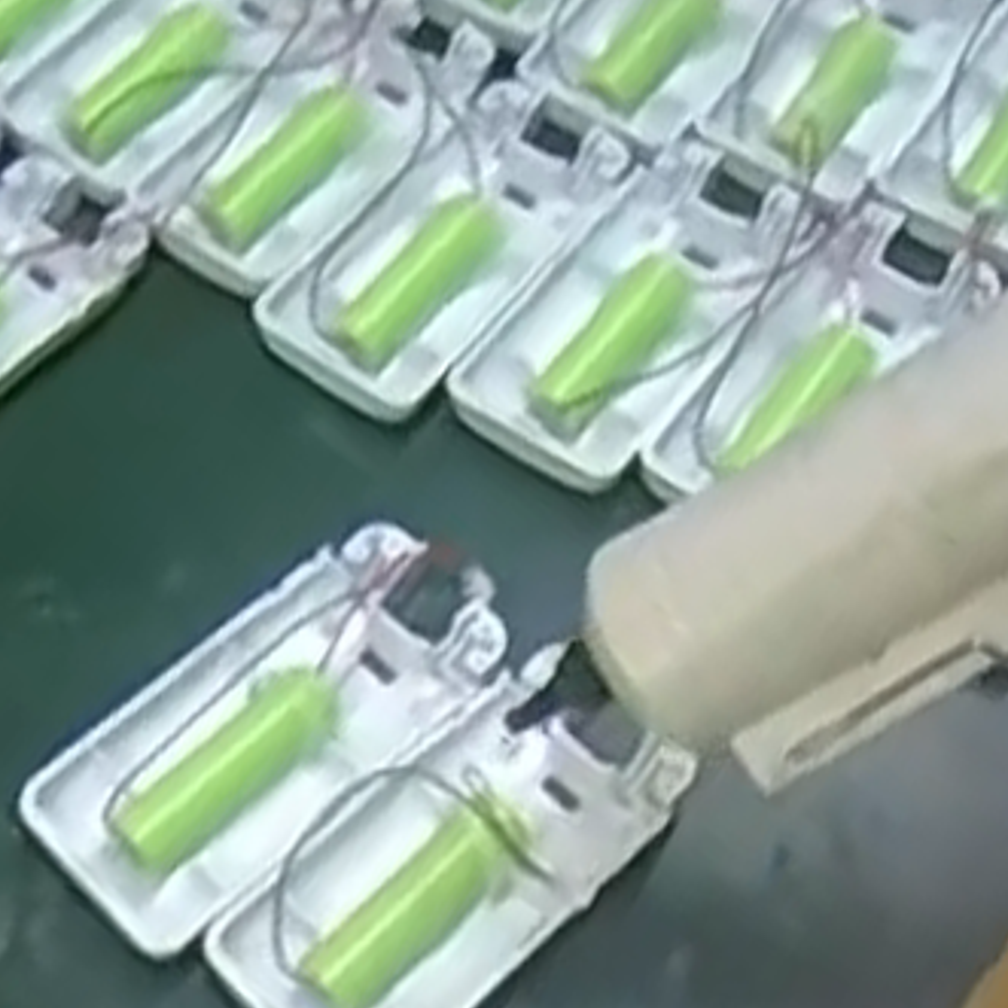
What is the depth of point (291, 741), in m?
0.435
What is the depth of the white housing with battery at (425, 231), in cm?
52.1
